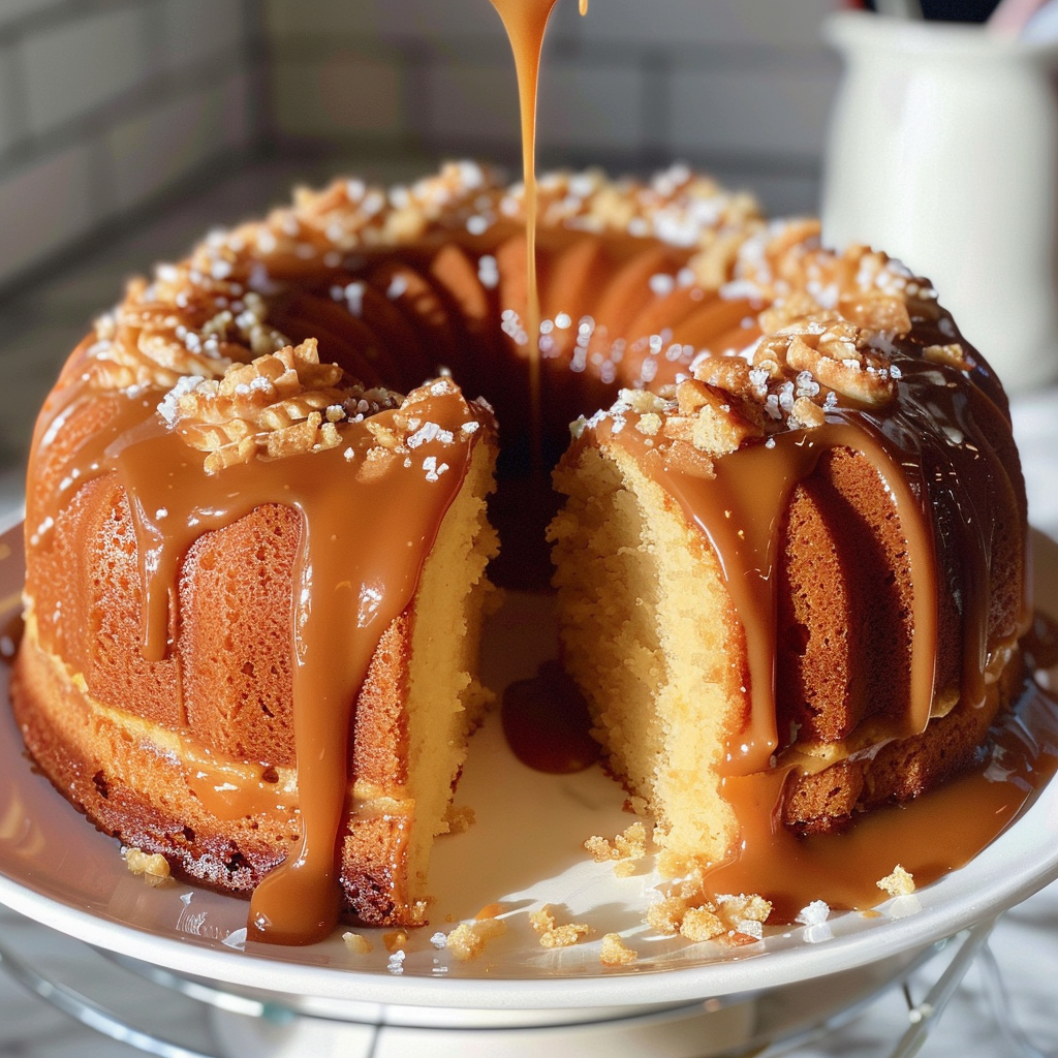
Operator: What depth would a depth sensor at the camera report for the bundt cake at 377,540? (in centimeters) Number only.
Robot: 48.1
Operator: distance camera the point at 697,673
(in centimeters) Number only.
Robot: 50.9
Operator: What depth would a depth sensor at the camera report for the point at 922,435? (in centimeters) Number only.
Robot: 51.9
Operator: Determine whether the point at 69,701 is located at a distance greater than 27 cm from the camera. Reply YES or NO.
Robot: YES
